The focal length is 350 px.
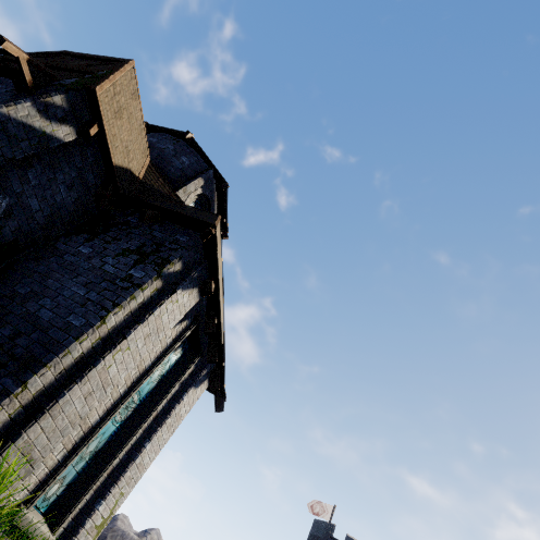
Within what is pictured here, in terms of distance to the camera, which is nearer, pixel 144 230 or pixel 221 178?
pixel 144 230

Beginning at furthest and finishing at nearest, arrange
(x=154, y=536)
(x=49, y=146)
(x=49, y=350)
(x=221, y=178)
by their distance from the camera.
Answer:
(x=221, y=178), (x=154, y=536), (x=49, y=146), (x=49, y=350)

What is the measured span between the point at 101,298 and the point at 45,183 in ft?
10.2

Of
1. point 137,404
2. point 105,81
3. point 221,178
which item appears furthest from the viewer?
point 221,178

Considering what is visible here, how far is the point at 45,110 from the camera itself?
652cm

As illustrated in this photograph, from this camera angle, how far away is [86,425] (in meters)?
6.80

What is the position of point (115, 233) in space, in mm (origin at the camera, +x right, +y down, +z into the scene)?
(-3778, -899, 8165)

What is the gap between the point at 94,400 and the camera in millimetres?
6413

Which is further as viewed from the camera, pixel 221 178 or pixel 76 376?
pixel 221 178

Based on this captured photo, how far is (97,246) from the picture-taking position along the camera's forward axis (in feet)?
25.4

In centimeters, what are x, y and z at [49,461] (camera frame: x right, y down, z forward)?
(-397, 338, 622)

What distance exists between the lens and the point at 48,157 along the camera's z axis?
7127 millimetres

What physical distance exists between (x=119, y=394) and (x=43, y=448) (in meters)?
1.84

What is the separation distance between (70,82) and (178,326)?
6179 millimetres

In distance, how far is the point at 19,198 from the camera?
6886 millimetres

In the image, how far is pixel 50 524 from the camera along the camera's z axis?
6944mm

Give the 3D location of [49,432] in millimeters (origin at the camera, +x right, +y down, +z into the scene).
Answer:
(-3645, 2646, 5675)

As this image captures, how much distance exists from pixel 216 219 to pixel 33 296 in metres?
4.69

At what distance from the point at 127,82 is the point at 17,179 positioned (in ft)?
14.8

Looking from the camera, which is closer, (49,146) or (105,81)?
(49,146)

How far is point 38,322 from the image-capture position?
5997mm

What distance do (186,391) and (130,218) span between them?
510 cm

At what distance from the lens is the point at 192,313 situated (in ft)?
29.9
